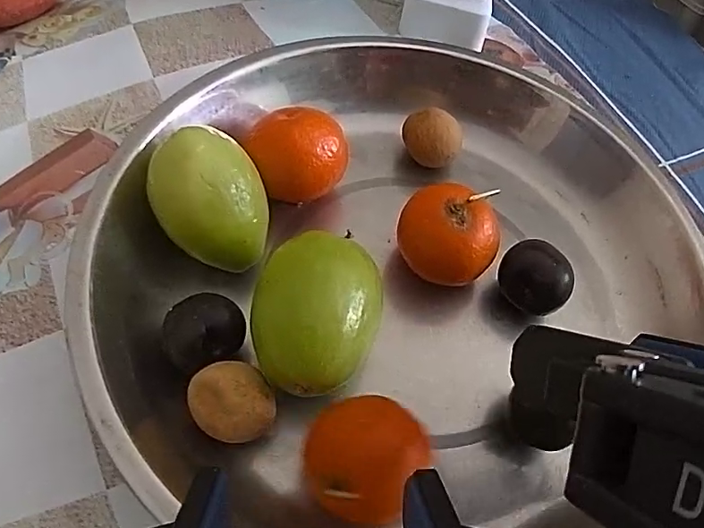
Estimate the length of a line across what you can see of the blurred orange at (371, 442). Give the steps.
Real span ≈ 3.5 cm
Endpoints: (329, 513), (395, 402)
Span in the image = √((395 - 329)² + (513 - 402)²) = 129 px
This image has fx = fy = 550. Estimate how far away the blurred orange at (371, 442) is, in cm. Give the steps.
Depth = focal length · real span / span in the image = 550 · 3.5 / 129 = 14.9 cm
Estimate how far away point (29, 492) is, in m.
0.158
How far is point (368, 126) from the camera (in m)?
0.234
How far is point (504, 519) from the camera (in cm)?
16.2
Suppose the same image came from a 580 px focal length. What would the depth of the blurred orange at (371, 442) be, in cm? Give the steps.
Depth = focal length · real span / span in the image = 580 · 3.5 / 129 = 15.7 cm
